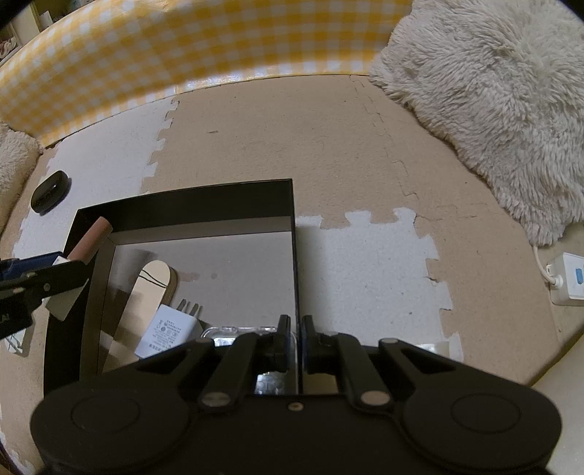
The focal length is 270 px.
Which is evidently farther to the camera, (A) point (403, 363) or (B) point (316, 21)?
(B) point (316, 21)

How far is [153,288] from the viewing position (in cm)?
20.5

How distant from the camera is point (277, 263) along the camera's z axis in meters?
0.227

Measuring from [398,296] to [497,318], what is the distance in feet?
0.351

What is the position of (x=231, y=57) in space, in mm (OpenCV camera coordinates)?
(-103, -302, 331)

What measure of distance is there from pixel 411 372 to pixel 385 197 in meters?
0.222

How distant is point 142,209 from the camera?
0.197 m

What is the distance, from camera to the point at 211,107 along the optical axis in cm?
34.1

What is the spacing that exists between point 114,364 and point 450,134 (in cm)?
42.2

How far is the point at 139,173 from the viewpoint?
0.291 m

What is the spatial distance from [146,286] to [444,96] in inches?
14.28

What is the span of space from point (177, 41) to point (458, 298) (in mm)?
473

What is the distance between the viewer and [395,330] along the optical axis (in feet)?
0.661

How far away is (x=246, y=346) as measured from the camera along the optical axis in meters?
0.082

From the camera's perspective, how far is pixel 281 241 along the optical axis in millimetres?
235

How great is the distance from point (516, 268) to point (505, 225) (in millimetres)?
53

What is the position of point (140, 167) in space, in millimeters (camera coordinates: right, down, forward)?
(-203, -109, 296)

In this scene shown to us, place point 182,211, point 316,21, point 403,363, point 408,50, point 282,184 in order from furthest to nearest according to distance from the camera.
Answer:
point 316,21, point 408,50, point 182,211, point 282,184, point 403,363

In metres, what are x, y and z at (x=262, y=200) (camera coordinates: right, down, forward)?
(-0.027, -0.039, 0.200)

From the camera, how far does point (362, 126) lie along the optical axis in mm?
307

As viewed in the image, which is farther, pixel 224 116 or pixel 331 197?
pixel 224 116

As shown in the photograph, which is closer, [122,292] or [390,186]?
[122,292]

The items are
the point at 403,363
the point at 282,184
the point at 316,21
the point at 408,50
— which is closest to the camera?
the point at 403,363
